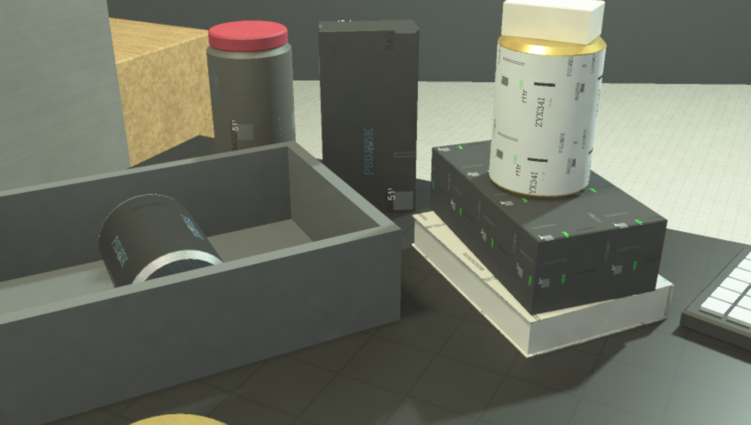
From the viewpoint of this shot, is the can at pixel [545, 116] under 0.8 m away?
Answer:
Yes
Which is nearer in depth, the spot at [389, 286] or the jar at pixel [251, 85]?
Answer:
The spot at [389, 286]
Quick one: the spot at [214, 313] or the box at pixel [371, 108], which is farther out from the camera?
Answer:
The box at pixel [371, 108]
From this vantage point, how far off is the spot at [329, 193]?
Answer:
About 0.625 m
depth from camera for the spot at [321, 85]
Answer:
About 0.684 m
